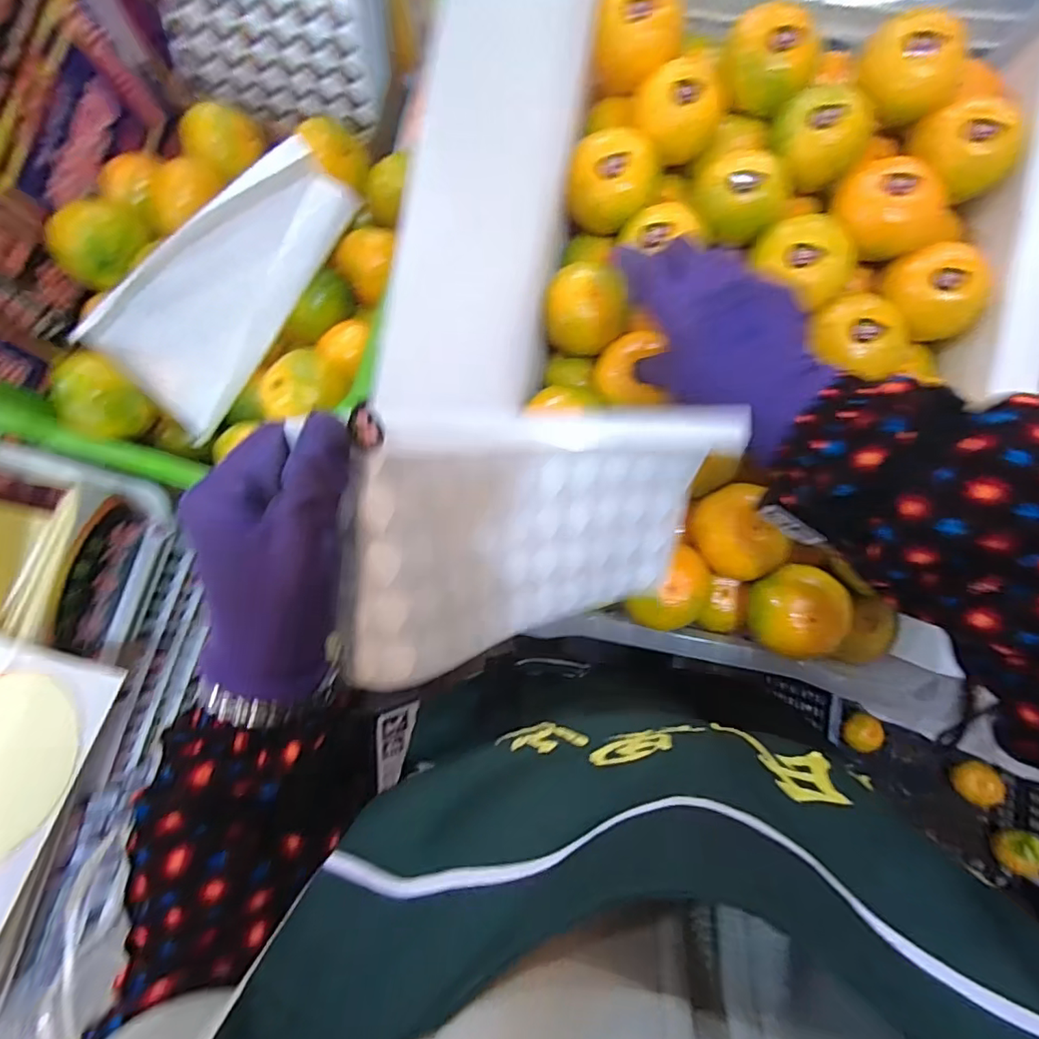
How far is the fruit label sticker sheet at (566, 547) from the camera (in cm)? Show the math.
Endpoints: (359, 463), (745, 448)
Real size: about 22.3 cm
Apparent size = sqrt((745 - 359)^2 + (463 - 448)^2) = 386 px
Focal length: about 540 px
Depth = focal length * real size / apparent size = 540 * 22.3 / 386 = 31.2 cm
